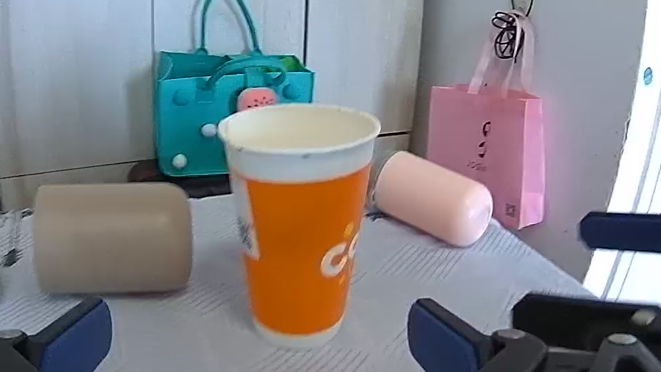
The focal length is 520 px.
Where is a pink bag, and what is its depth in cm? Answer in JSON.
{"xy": [487, 151], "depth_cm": 99.1}
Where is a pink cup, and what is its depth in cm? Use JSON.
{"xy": [433, 199], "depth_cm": 43.1}
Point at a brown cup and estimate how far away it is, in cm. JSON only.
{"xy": [113, 239], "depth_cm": 31.8}
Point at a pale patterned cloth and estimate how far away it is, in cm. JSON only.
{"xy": [192, 366], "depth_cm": 28.7}
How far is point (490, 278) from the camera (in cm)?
38.5
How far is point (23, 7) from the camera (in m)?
0.885
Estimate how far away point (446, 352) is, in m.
0.118
